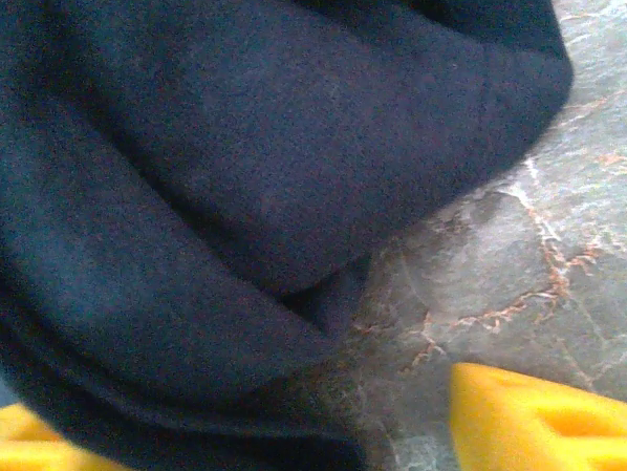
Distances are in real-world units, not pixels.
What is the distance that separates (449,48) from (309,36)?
0.034m

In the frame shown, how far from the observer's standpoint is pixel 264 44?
7.3 cm

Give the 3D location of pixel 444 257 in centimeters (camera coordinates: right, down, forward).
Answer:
(3.2, 0.5, 9.9)

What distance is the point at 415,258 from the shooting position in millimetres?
102

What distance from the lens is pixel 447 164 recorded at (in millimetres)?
86

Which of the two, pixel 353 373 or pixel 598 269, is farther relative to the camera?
pixel 353 373

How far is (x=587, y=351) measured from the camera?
83 millimetres

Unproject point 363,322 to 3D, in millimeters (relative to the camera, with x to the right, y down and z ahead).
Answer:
(13, 23, 107)

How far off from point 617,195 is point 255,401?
104 millimetres

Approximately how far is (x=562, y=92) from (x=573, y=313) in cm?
4.8

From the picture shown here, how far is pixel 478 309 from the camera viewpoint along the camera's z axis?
0.094m

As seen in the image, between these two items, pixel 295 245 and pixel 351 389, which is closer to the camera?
pixel 295 245

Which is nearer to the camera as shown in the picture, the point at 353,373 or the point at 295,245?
the point at 295,245

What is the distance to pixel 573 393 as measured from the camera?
0.073 m

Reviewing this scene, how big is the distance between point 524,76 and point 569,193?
2.8cm

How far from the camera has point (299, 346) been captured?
8.1cm

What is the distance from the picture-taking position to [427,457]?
0.315 ft

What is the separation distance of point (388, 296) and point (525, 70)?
61 mm

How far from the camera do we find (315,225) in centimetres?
7.9

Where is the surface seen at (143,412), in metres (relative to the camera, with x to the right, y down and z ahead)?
(-0.028, 0.029, 0.068)

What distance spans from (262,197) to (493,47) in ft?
0.208
